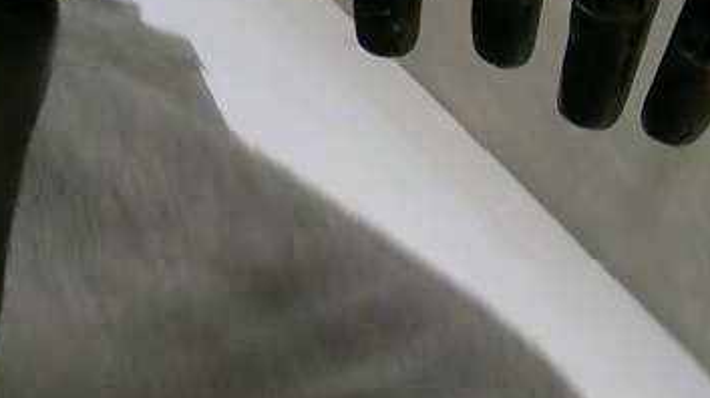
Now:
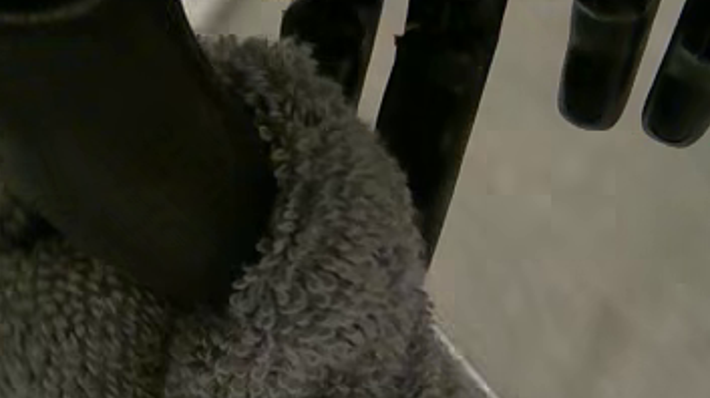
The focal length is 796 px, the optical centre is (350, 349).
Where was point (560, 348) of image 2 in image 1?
[622, 167]
